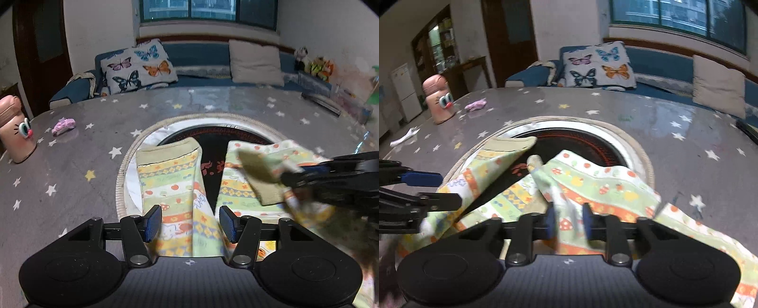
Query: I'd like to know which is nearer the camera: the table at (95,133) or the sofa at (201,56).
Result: table
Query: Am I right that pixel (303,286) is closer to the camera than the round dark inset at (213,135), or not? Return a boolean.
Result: true
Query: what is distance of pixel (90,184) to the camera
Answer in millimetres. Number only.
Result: 223
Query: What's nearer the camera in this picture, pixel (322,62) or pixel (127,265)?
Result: pixel (127,265)
